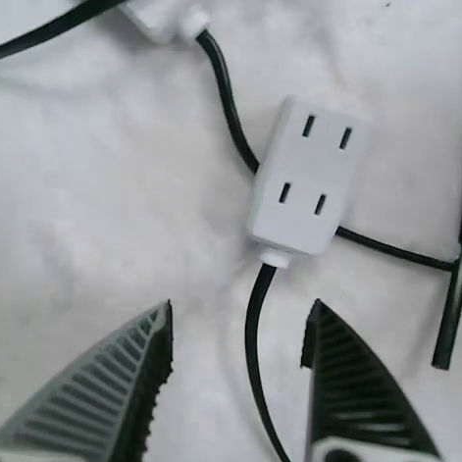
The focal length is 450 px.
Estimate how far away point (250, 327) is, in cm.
16.7
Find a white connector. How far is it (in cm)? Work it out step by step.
Location: (302, 198)
Opposite edges: (280, 250), (330, 111)
Apparent size = √((330 - 280)² + (250 - 111)²) = 148 px
Actual size ≈ 4.7 cm
Distance from the camera = focal length × actual size / apparent size = 450 × 4.7 / 148 = 14.3 cm
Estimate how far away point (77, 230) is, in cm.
17.2
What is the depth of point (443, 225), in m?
0.153
